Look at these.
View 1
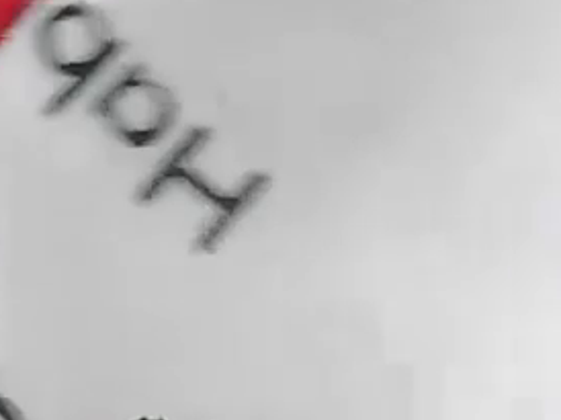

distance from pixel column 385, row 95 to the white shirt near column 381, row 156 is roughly 12 mm
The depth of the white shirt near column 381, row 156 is 187 mm.
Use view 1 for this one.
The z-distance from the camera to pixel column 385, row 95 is 187 mm.
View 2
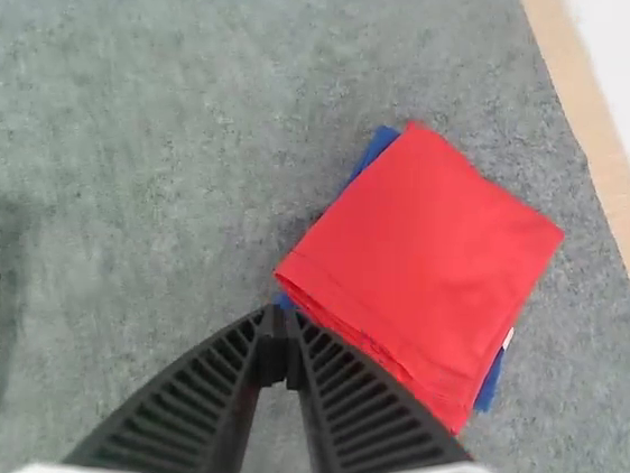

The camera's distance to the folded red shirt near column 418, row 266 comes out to 333 mm.
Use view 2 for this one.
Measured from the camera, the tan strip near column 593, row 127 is 459 mm away.
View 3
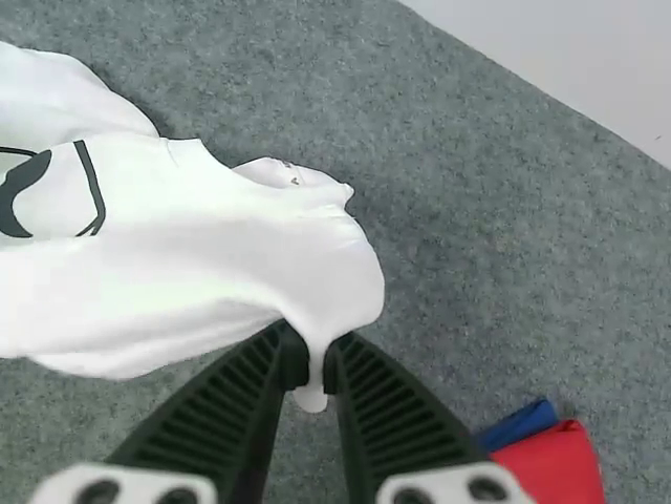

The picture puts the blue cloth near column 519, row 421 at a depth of 353 mm.
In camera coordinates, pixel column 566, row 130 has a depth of 416 mm.
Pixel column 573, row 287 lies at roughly 397 mm from the camera.
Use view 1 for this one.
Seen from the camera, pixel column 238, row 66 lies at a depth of 183 mm.
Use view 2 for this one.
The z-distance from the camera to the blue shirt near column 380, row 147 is 378 mm.
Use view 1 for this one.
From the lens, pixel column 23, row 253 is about 176 mm away.
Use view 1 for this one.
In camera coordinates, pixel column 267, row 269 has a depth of 184 mm.
